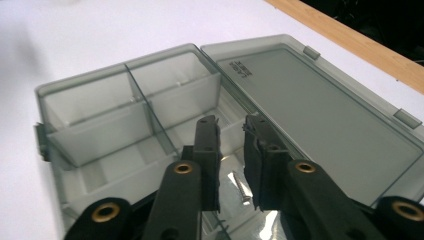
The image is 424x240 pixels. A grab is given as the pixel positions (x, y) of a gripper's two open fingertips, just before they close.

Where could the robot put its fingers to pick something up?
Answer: [[281, 51], [307, 42]]

